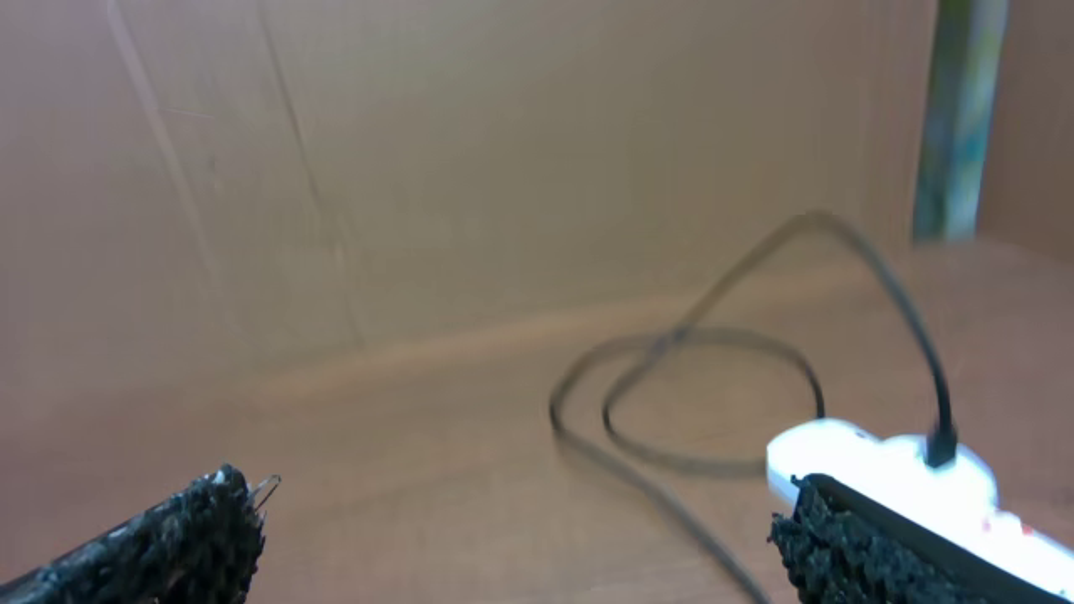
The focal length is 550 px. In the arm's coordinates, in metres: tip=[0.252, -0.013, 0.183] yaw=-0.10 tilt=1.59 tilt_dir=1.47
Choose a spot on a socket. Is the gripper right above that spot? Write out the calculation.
Socket: at (873, 462)
Going straight down, the gripper lands: below the image
Gap right in the image ≈ 0.154 m
Gap up in the image ≈ 0.153 m
Image right, in the arm's axes = (cos(yaw), sin(yaw)) = (cos(-0.10), sin(-0.10)) = (0.995, -0.100)
Image up, in the arm's axes = (-sin(yaw), cos(yaw)) = (0.100, 0.995)
Move = gap right × image right + gap up × image up = 0.154 × (0.995, -0.100) + 0.153 × (0.100, 0.995) = (0.169, 0.137) m
Goal = tip + move = (0.252, -0.013) + (0.169, 0.137) = (0.421, 0.124) m
Distance to move = √(0.169² + 0.137²) = 0.218 m
Lined up (within 0.02 m)? 0.218 ≥ 0.02, so no
